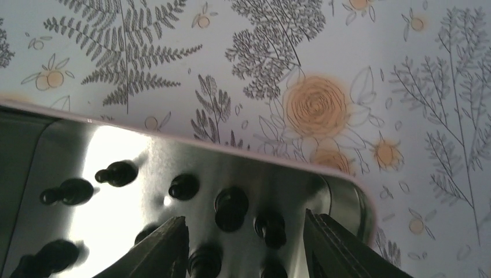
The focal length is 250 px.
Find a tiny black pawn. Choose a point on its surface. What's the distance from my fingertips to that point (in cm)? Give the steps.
Where the fingertips would meet: pixel (251, 229), depth ≈ 9.5 cm
Tiny black pawn: pixel (118, 175), depth ≈ 13.5 cm
Ahead = object depth − fingertip depth = 13.5 − 9.5 = 4.0 cm
Right of the fingertips ≈ -7.2 cm
Down from the fingertips ≈ -1.5 cm
Total distance = √(ahead² + right² + down²) = √(4.0² + (-7.2)² + (-1.5)²) = 8.4 cm
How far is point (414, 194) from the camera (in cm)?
15.7
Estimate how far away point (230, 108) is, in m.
0.157
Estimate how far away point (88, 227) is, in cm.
14.6
